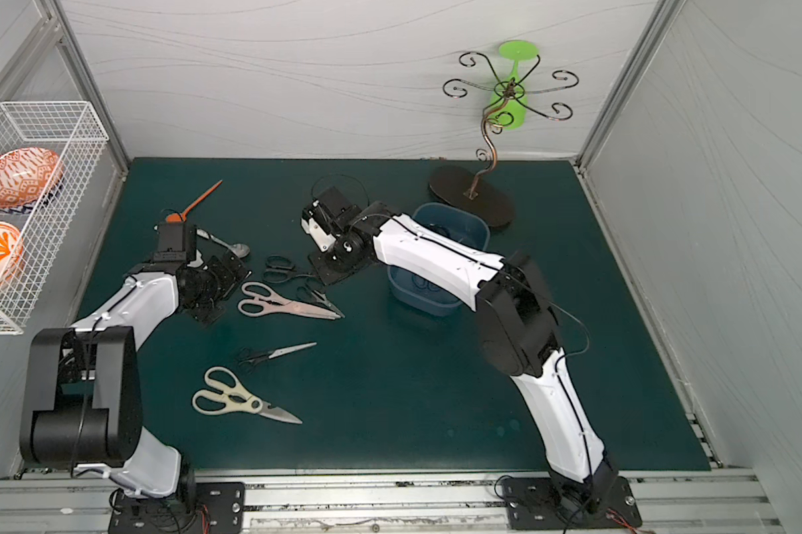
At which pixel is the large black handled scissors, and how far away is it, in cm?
(284, 270), 102.9 cm
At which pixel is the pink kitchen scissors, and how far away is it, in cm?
(258, 299), 98.4 cm
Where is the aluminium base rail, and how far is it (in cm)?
(10, 508), 76.3 cm
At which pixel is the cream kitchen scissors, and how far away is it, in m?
(227, 392), 0.863 m
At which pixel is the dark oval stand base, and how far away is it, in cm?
(490, 203), 112.8 cm
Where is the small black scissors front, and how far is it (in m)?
(248, 359), 0.905 m
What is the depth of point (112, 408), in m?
0.452
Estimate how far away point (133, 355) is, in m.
0.489
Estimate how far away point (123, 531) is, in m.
0.731
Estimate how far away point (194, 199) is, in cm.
115.1
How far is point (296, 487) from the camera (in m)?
0.781
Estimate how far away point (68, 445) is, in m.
0.446
